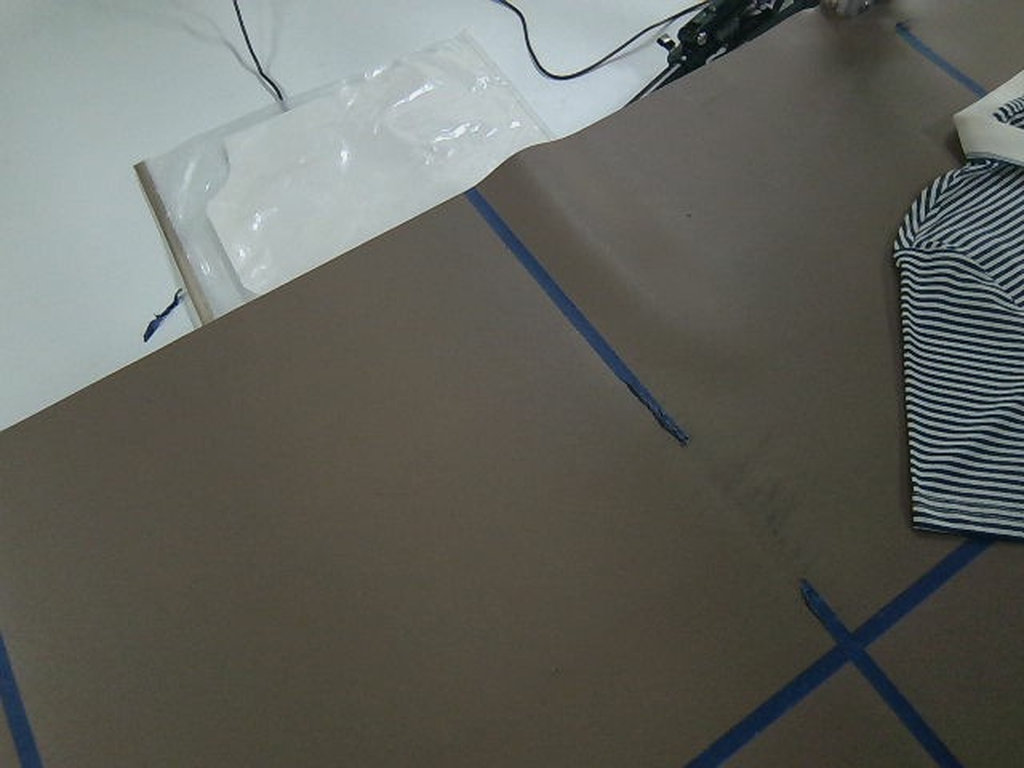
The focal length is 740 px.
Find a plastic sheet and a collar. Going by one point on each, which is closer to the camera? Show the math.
Plastic sheet: pixel (268, 196), depth: about 70.4 cm
Collar: pixel (986, 127), depth: about 56.5 cm
Comparison: 56.5 < 70.4
Closer to the camera: collar
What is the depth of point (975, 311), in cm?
50.0
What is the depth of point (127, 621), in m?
0.429
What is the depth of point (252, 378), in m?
0.500
